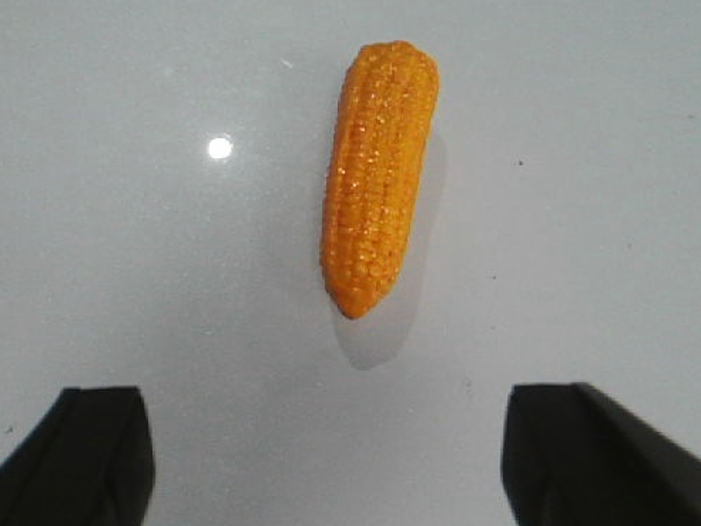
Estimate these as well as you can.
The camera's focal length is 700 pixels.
Which is closest to the camera between the spot at pixel (97, 322) and the spot at pixel (288, 104)?
Should be the spot at pixel (97, 322).
What is the depth value of the spot at pixel (476, 501), in centimeters?
The camera is 30.0 centimeters from the spot at pixel (476, 501).
Is the spot at pixel (137, 308) at a shallower depth than the spot at pixel (626, 81)? (Y/N)
Y
depth from camera for the spot at pixel (640, 307)
Give it in centimeters.
Somewhere near 33.7 centimeters.
Estimate the distance from the camera to the spot at pixel (428, 285). Give it in centimeters.
I'd estimate 33.6 centimeters.
How far is the spot at pixel (476, 501) to the spot at pixel (97, 322), in centimeters?
roughly 18.5 centimeters
dist the spot at pixel (640, 307) to the spot at pixel (288, 104), in centimeters?
They're about 20.0 centimeters apart.
